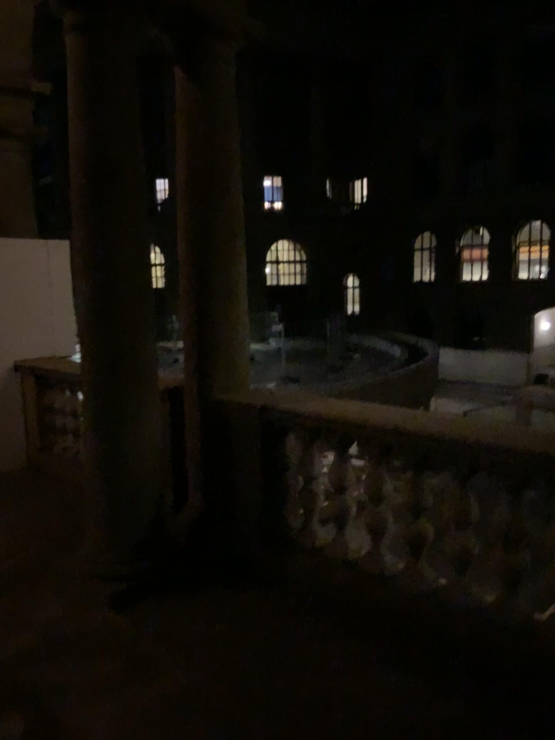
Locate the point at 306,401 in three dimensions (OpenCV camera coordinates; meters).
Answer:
(0.16, 0.21, 3.25)

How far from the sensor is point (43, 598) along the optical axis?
127 inches

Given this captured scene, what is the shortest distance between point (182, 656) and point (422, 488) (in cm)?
128

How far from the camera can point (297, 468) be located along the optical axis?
133 inches

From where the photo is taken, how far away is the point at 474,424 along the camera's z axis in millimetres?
2543

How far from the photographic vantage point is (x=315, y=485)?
3.24 meters

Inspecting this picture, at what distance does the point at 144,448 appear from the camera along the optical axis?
11.0ft

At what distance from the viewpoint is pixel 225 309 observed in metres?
3.66

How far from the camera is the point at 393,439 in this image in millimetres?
2787

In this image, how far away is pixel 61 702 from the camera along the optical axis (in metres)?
2.43

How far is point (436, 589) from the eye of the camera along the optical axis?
9.12 ft

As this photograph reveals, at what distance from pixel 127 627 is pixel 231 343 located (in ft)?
5.31

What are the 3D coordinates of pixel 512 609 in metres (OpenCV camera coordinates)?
(0.97, 1.02, 2.55)

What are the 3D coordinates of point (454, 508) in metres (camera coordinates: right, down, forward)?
(0.77, 0.64, 2.70)
